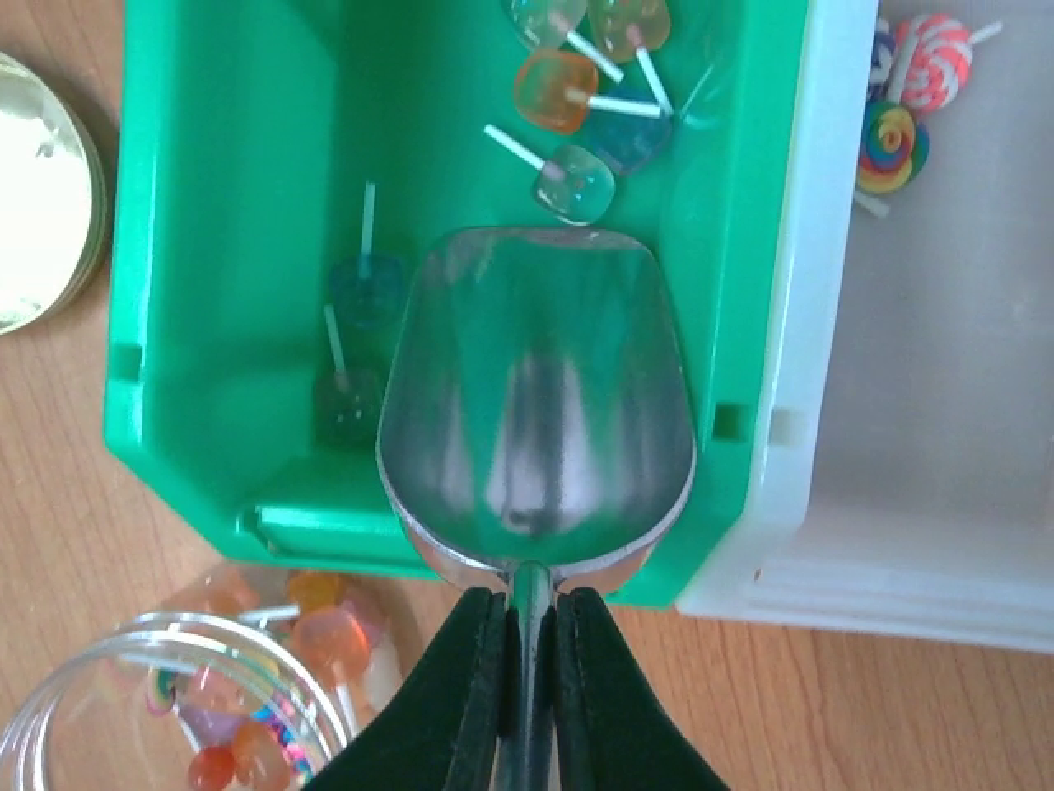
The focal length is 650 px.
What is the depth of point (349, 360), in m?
0.193
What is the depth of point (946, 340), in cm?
18.6
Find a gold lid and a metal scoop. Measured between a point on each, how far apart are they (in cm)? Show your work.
Gold lid: pixel (53, 185), depth ≈ 19.3 cm
Metal scoop: pixel (536, 445), depth ≈ 12.3 cm
Gap across the image ≈ 16.2 cm
Depth gap = 19.3 − 12.3 = 7.0 cm
Straight-line distance = √(gap across the image² + depth gap²) = √(16.2² + 7.0²) = 17.6 cm
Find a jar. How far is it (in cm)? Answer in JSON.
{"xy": [239, 659], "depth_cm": 15.8}
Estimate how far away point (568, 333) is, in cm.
14.1
